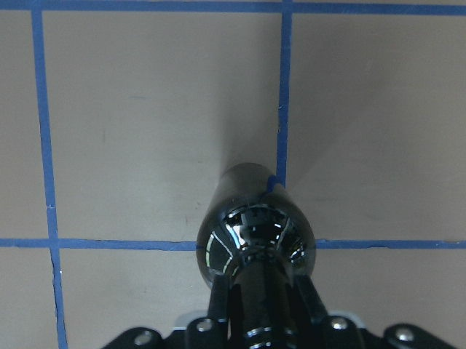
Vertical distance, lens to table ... 0.345 meters
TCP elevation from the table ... 0.197 meters
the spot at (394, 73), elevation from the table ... 0.000 meters
